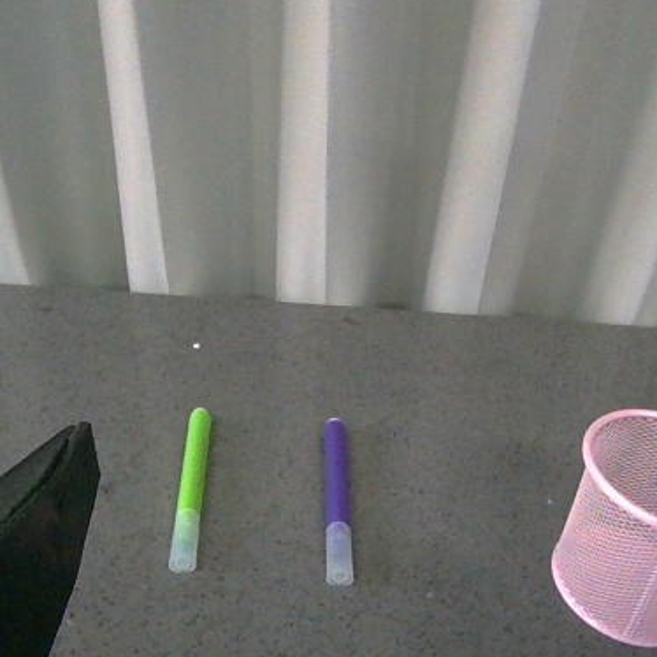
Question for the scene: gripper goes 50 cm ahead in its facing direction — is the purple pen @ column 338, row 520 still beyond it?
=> No.
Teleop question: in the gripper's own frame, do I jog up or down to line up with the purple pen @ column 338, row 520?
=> Down.
